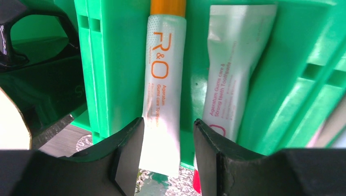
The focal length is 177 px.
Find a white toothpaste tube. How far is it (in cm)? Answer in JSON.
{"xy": [163, 81], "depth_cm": 13.5}
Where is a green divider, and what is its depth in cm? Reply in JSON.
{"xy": [195, 61], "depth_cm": 15.9}
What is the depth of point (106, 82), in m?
0.117
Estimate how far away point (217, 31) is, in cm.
12.7
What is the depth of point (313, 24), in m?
0.084
